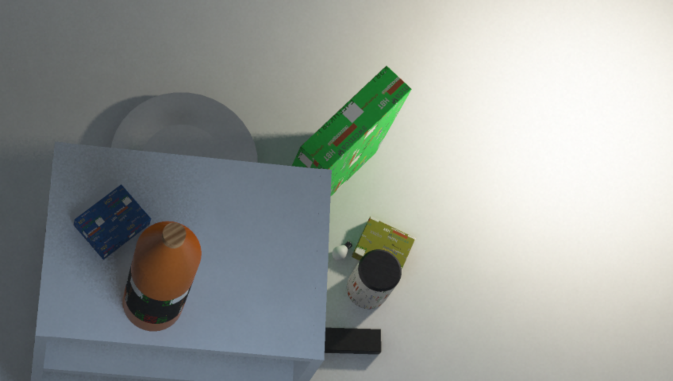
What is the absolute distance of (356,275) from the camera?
296.1 cm

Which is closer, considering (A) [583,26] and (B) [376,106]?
(B) [376,106]

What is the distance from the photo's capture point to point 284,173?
8.811 ft

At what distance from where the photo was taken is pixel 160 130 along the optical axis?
3.08 meters

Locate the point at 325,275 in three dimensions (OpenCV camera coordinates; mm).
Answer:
(-16, 127, 2641)

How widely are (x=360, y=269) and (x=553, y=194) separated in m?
0.44

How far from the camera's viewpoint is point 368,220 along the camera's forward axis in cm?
306.9

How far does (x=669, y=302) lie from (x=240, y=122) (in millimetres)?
823

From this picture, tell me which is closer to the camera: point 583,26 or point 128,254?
point 128,254

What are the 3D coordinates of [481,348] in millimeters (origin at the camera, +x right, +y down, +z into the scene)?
(249, 271, 3055)

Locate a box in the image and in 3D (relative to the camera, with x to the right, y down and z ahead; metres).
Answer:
[112, 221], at (-0.325, 0.045, 2.579)

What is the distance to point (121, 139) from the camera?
9.995 feet

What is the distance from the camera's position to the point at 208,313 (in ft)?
8.49

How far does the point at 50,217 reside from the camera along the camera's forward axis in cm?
259.3

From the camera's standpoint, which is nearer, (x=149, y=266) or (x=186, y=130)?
(x=149, y=266)

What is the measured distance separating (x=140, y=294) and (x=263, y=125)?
752mm

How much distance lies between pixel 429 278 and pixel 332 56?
441 millimetres

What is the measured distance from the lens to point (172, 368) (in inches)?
107.77
